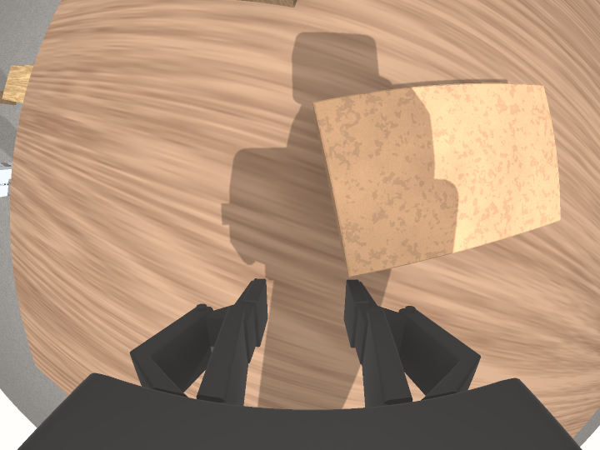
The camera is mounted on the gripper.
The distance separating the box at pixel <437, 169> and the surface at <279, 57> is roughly 4.7 inches.
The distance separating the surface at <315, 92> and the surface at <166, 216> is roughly 5.2 inches.
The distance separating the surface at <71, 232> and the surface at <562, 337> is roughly 20.6 inches.
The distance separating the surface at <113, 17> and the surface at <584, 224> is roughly 18.7 inches.
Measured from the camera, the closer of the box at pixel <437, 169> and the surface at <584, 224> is the box at pixel <437, 169>.
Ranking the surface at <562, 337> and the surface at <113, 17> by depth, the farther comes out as the surface at <562, 337>.
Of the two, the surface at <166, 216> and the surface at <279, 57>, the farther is the surface at <166, 216>.
